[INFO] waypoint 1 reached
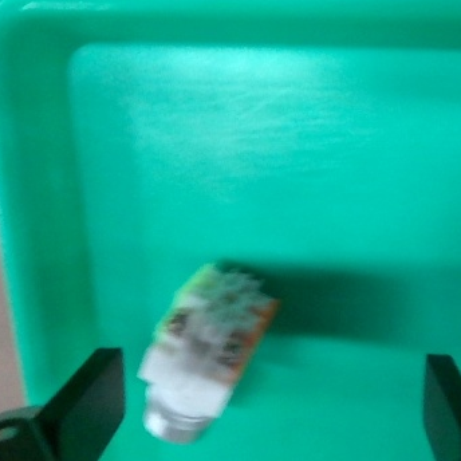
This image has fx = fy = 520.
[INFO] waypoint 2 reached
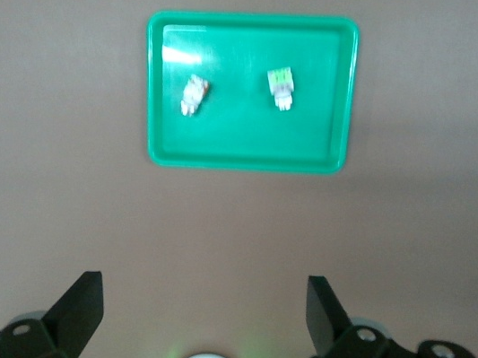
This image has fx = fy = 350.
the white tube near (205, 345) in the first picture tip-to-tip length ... 6.7cm
